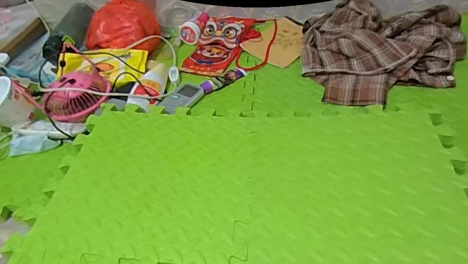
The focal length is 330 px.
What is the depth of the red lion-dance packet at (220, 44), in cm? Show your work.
Edge pixels: (179, 34), (261, 34)
Physical size ≈ 19.3 cm
Size in the image = 261 − 179 = 82 px
Depth = focal length × physical size / size in the image = 330 × 19.3 / 82 = 77.7 cm
